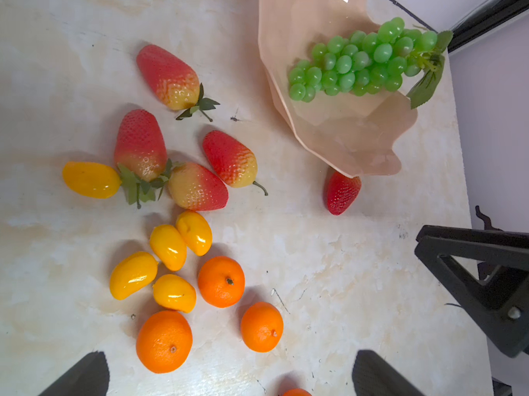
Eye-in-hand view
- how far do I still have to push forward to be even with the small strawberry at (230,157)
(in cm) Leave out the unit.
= 17.6
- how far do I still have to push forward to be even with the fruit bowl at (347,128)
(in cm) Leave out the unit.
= 30.2
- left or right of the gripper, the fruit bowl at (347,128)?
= right
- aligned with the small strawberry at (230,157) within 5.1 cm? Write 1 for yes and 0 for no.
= 1
